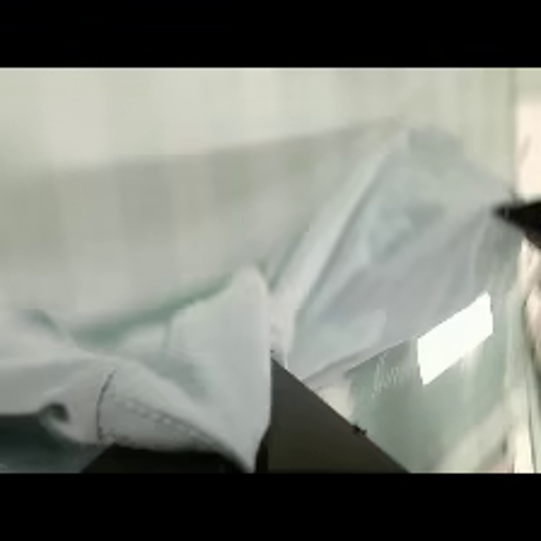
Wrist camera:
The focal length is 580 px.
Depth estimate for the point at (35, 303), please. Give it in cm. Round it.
It's roughly 31 centimeters from the lens.
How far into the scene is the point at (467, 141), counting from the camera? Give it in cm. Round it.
Roughly 64 centimeters from the viewpoint.
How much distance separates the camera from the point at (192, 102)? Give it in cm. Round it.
Depth: 36 centimeters.
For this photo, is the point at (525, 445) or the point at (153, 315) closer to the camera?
The point at (153, 315) is nearer the lens.
